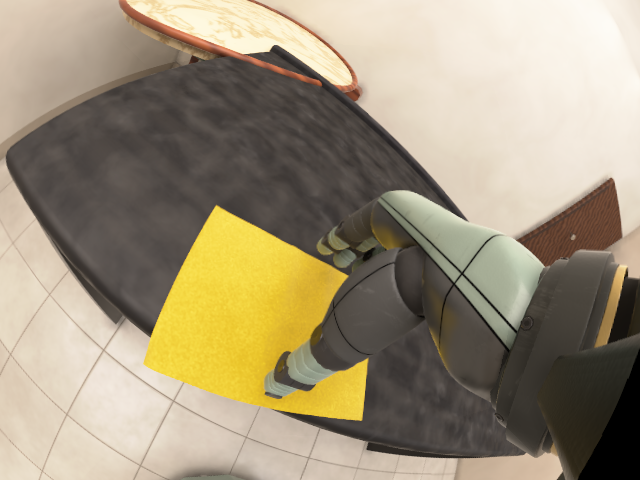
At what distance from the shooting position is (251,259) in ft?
0.786

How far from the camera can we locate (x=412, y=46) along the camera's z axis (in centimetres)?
92.6

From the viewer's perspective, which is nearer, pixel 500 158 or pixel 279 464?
pixel 279 464

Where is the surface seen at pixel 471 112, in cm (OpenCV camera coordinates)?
(81.1, -68.2, 104.3)

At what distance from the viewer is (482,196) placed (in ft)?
4.367

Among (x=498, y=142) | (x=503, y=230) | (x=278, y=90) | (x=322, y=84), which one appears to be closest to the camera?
(x=278, y=90)

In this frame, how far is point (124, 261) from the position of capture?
16.3cm

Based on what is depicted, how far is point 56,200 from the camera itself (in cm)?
13.4

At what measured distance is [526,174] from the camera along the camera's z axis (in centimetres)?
111.4

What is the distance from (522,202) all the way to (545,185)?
205mm

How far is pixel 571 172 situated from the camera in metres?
0.948

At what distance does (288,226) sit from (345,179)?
6.75 inches

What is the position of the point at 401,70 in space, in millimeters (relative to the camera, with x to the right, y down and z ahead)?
(421, -875, 1035)

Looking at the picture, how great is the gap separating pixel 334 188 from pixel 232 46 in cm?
46.4

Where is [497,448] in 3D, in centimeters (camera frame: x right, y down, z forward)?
(41.5, 48.8, 32.8)

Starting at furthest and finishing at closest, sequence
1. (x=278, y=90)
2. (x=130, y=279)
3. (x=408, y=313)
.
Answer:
(x=278, y=90), (x=130, y=279), (x=408, y=313)

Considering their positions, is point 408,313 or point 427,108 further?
point 427,108

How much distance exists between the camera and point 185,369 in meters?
0.157

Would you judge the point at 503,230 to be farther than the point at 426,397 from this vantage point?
Yes

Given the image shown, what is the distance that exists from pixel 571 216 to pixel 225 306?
1972mm

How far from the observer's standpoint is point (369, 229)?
0.550 feet

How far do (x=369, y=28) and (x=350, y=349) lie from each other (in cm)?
141.0

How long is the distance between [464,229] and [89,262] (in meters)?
0.249
